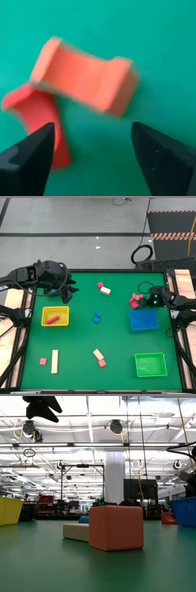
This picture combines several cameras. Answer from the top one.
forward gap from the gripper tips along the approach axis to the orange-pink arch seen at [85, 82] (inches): 0.5
